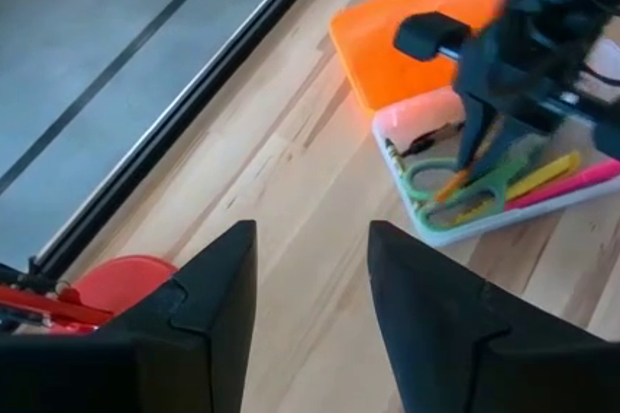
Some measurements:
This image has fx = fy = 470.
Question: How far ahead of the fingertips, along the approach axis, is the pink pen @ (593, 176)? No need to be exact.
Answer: 24 centimeters along the approach axis.

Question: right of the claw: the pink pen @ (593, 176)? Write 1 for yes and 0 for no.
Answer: 1

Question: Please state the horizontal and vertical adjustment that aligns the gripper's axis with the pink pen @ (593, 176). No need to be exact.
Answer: Go 24 centimeters right and 8 centimeters down.

